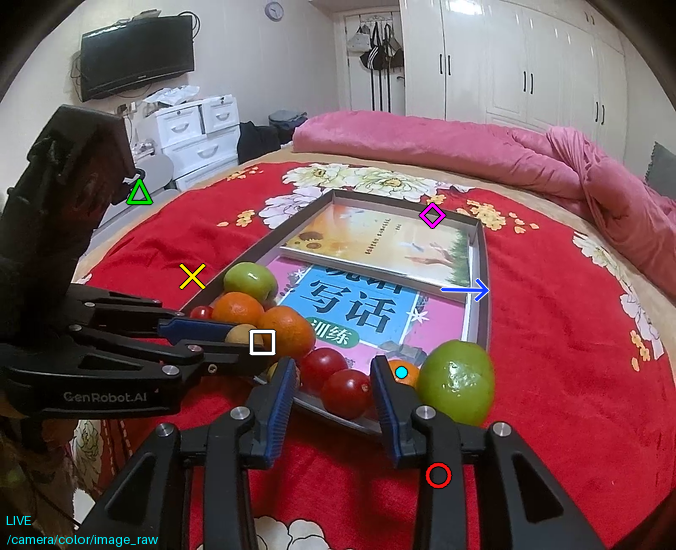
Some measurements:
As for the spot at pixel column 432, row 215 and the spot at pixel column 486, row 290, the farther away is the spot at pixel column 432, row 215.
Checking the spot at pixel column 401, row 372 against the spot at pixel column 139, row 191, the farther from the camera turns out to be the spot at pixel column 139, row 191.
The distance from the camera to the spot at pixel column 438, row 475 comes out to 5.2 centimeters.
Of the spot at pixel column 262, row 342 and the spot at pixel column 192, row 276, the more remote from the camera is the spot at pixel column 192, row 276.
